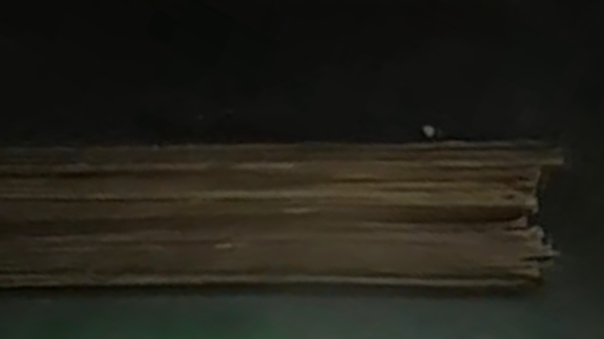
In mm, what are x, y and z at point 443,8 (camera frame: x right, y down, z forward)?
(226, -257, 1641)

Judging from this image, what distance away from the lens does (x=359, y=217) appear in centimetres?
171.7

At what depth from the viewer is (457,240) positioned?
5.797ft

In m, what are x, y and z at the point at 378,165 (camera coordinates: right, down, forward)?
(0.125, -0.006, 1.683)

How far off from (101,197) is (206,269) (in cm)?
24.0

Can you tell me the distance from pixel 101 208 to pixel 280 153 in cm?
31.6

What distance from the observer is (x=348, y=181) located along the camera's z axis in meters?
1.696

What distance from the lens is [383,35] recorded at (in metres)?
1.661

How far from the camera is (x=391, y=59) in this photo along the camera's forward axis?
5.449 feet

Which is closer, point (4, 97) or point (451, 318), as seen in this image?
point (4, 97)

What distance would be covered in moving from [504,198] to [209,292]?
0.541 m

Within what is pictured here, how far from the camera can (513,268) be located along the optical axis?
5.968 feet

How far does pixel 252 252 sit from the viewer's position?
175.2 cm

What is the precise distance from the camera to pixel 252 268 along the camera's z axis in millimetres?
1768

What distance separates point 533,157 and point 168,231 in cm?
62.0

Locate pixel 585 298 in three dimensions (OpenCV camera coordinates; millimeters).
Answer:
(500, 229, 1811)

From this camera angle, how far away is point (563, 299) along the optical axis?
5.976ft

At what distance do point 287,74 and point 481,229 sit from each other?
433 millimetres

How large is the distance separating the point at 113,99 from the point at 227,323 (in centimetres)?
45.2

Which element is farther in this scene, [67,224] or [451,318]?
[451,318]
